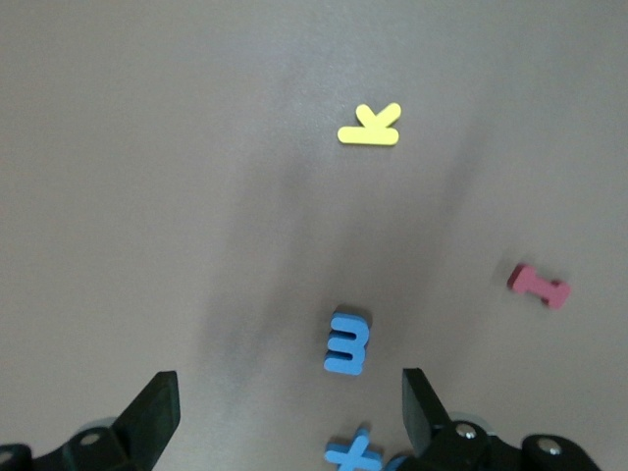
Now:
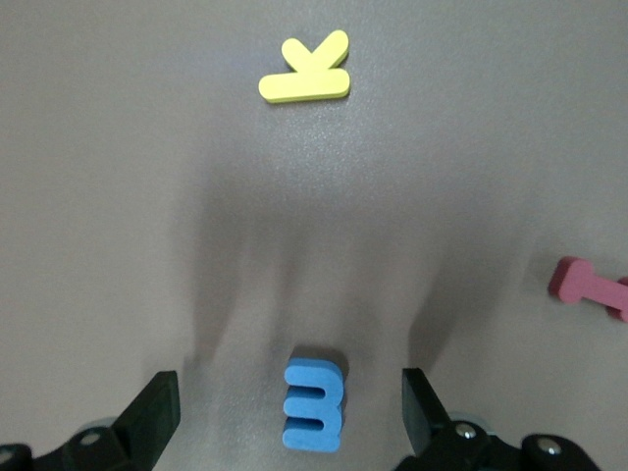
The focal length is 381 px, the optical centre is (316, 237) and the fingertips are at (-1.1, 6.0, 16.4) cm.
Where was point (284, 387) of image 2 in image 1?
[328, 330]
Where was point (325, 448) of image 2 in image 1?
[351, 372]
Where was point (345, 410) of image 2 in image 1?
[368, 349]
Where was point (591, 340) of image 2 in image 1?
[529, 318]
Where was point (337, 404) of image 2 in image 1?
[363, 345]
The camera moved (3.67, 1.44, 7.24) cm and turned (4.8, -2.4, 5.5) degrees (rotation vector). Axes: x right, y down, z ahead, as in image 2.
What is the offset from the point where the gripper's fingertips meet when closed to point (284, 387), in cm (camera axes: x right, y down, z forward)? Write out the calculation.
In image 1: (328, 330)
Lens distortion: small
Without the rotation = (328, 330) rotated by (-4.8, 2.4, -5.5) degrees = (355, 362)
Shift in x = 355 − 284 = 71 px
Pixels from centre = 355 − 316 = 39 px
Depth = (focal length × move right − pixels from centre × move ahead) / shift = (381 × 3.67 − 39 × 7.24) / 71 = (1398.27 − 282.36) / 71 = 1115.91 / 71 = 15.7 cm
Right of the camera = (x − centre x) × depth / focal length = (284 − 316) × 15.7 / 381 = -1.3 cm
Down from the camera = (y − centre y) × depth / focal length = (387 − 237) × 15.7 / 381 = 6.2 cm
From the fingertips = (right, down, depth) − fingertips = (-1.3, 6.2, 15.7) − (-1.1, 6.0, 16.4) = (-0.2, 0.2, -0.7) cm
Between the fingers? yes
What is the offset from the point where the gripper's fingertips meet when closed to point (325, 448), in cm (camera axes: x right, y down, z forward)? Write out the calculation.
In image 1: (351, 372)
Lens distortion: small
Without the rotation = (351, 372) rotated by (-4.8, 2.4, -5.5) degrees = (384, 405)
Shift in x = 384 − 325 = 59 px
Pixels from centre = 384 − 316 = 68 px
Depth = (focal length × move right − pixels from centre × move ahead) / shift = (381 × 3.67 − 68 × 7.24) / 59 = (1398.27 − 492.32) / 59 = 905.95 / 59 = 15.4 cm
Right of the camera ≈ 0.4 cm
Down from the camera ≈ 8.7 cm
From the fingertips = (right, down, depth) − fingertips = (0.4, 8.7, 15.4) − (-1.1, 6.0, 16.4) = (1.5, 2.7, -1.0) cm
Between the fingers? no
